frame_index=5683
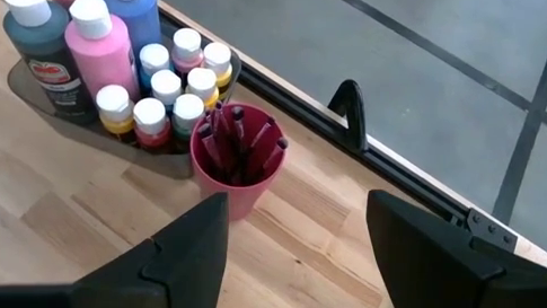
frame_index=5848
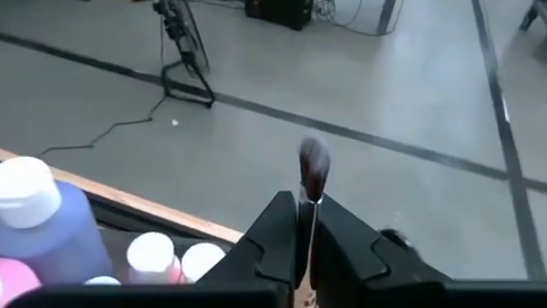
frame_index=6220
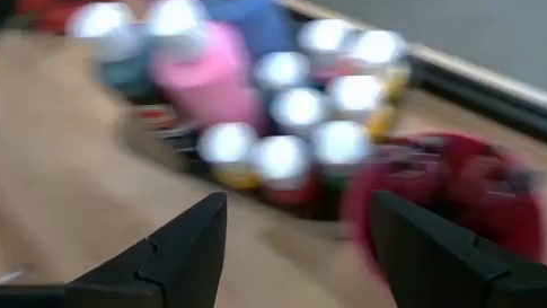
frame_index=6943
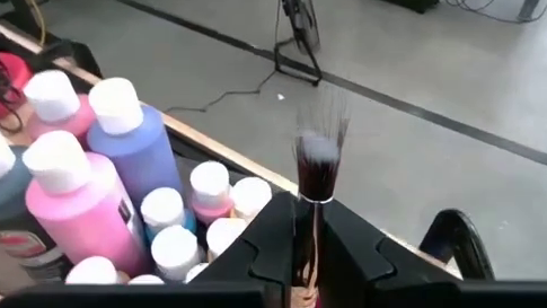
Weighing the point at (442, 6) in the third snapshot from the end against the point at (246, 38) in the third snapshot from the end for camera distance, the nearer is the point at (246, 38) in the third snapshot from the end.
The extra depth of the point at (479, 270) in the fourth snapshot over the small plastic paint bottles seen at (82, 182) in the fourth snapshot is 0.072 m.
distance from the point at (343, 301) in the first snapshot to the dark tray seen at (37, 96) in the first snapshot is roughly 0.367 m
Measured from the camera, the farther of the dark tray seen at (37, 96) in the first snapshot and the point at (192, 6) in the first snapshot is the point at (192, 6) in the first snapshot.
